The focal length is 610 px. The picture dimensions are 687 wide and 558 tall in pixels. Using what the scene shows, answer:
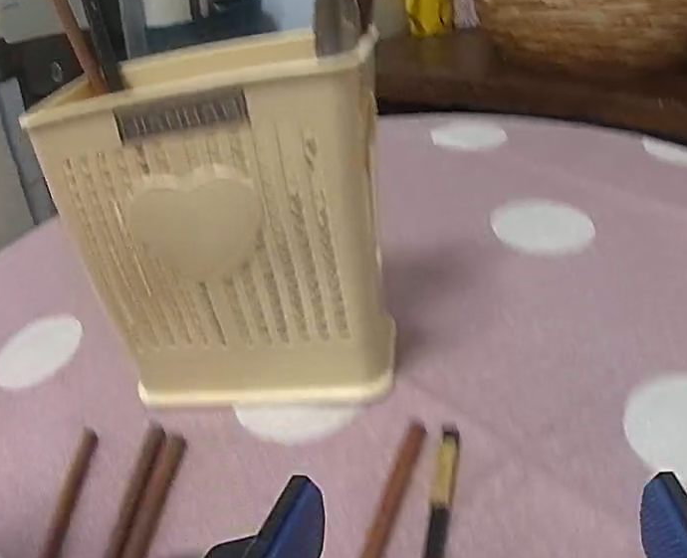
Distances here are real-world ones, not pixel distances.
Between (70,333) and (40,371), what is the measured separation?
0.037 meters

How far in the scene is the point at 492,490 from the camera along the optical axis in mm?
222

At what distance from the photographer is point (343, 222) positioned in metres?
0.230

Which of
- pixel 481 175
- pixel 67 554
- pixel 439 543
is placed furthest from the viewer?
pixel 481 175

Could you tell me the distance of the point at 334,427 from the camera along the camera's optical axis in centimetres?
26.8

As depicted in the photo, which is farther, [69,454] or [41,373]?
[41,373]

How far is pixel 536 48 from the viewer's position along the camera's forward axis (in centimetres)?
71.0

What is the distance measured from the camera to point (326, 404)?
0.281m

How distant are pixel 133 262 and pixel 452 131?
1.273ft

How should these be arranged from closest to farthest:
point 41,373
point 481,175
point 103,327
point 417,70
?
1. point 41,373
2. point 103,327
3. point 481,175
4. point 417,70

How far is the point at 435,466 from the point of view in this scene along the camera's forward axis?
0.777 ft

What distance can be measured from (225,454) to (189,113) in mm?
146

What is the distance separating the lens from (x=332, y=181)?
21.9 cm

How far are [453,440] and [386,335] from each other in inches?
2.80

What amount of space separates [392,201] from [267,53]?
0.210 metres

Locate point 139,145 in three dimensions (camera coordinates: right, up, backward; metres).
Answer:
(-0.078, 0.050, -0.218)

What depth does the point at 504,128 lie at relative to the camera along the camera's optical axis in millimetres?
558

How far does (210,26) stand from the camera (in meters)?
0.802

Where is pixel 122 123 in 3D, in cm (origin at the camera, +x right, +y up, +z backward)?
(-8.4, 5.8, -21.4)

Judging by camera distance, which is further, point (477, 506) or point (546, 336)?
point (546, 336)

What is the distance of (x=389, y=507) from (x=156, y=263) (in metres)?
0.137

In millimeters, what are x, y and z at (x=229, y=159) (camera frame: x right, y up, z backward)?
(-43, 43, -219)

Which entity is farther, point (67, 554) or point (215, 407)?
point (215, 407)
